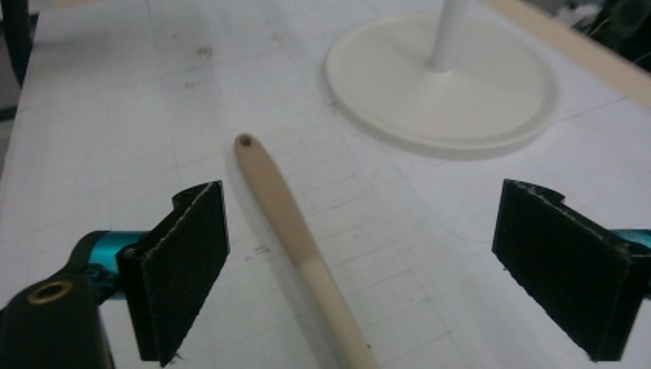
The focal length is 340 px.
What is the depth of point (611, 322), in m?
0.064
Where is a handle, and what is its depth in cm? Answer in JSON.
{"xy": [263, 176], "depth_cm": 22.3}
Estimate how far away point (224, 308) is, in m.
0.188
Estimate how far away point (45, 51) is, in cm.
35.0
